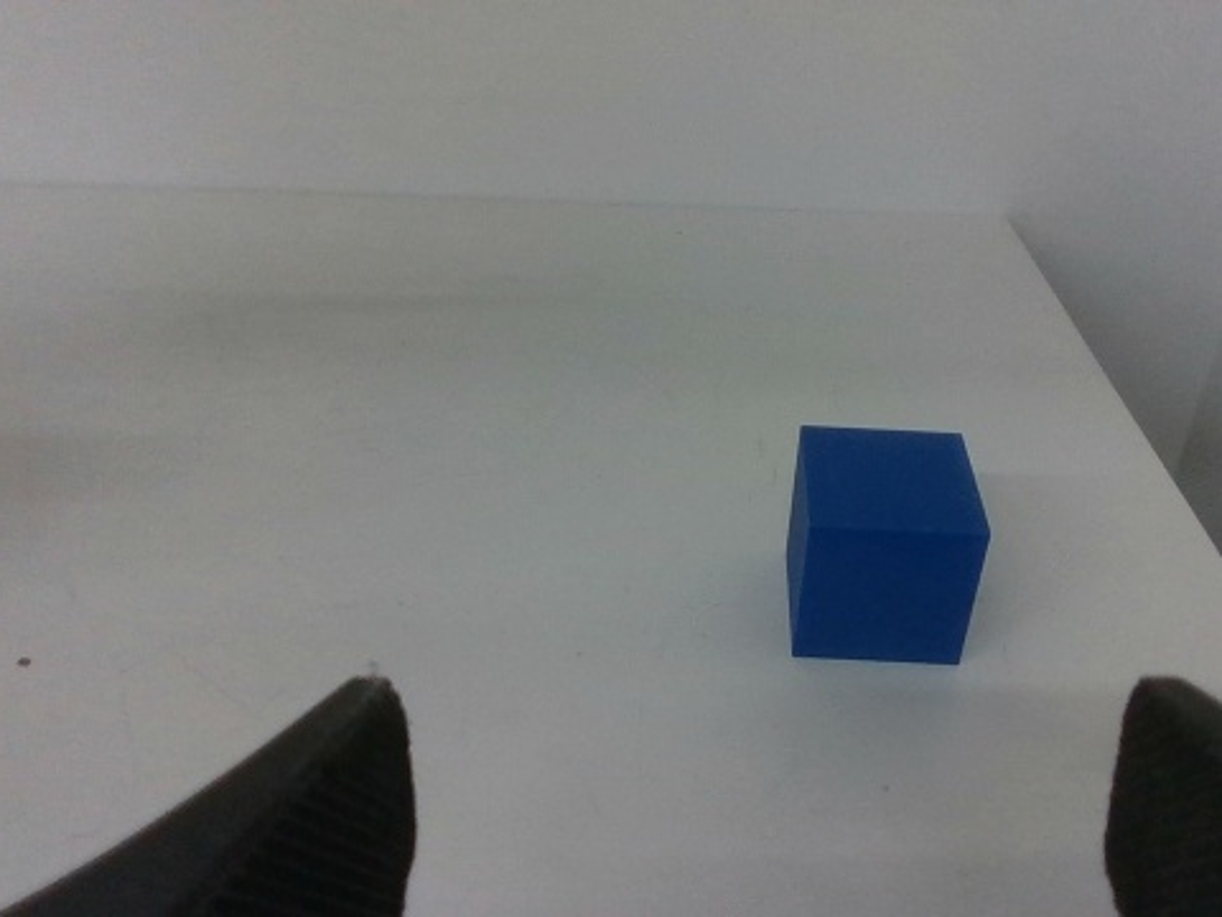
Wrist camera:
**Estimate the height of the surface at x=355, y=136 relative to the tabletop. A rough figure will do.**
about 3 cm

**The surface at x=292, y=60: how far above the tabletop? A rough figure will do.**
about 7 cm

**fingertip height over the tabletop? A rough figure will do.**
about 14 cm

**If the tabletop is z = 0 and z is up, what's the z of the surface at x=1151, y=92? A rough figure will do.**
about 7 cm

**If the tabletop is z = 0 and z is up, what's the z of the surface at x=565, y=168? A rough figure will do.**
about 2 cm

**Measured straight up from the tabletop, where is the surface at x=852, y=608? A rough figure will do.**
about 2 cm

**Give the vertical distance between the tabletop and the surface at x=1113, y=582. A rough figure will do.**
about 0 cm

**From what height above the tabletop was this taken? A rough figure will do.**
about 23 cm

